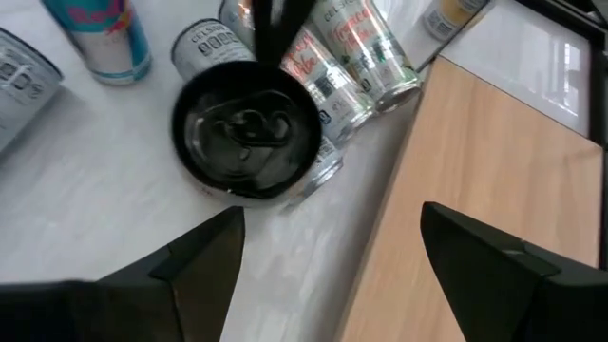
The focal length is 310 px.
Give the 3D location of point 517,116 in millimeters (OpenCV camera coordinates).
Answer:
(210, -53, 300)

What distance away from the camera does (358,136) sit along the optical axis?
0.304 meters

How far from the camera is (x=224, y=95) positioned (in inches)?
4.49

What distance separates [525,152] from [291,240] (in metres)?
0.234

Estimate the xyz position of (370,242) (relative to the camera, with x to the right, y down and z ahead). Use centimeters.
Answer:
(5.0, 5.4, 23.0)

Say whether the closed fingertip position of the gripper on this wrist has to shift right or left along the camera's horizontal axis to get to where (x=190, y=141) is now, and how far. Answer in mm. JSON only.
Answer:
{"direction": "left", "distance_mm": 49}

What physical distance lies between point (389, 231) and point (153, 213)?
18.1cm

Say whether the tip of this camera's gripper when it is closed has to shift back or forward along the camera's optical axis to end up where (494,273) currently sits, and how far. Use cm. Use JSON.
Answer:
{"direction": "back", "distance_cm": 3.8}

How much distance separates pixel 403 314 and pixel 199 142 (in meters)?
0.187

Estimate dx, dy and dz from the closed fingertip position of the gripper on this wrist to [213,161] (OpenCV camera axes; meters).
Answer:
(-0.041, -0.021, -0.005)

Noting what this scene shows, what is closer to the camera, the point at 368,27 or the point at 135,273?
the point at 135,273

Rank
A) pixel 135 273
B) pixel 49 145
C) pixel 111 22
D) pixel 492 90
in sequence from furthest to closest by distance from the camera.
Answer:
pixel 492 90 → pixel 49 145 → pixel 111 22 → pixel 135 273

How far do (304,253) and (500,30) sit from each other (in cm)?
39.5

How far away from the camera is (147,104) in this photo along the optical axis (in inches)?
10.38

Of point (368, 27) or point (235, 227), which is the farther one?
point (368, 27)

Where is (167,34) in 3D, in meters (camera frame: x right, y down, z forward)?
(-0.128, -0.128, 0.289)

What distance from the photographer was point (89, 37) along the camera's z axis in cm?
20.6

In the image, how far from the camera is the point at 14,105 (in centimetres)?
20.3

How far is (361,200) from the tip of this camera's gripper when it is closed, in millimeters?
180

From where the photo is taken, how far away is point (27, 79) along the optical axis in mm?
205

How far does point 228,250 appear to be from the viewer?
0.088 metres

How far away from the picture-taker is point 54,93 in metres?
0.249

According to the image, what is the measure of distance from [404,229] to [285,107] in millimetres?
159

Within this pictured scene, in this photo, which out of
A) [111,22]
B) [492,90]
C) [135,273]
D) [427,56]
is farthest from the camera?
[427,56]

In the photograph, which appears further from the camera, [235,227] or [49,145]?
[49,145]

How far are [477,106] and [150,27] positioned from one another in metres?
0.317

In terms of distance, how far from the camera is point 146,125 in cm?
25.8
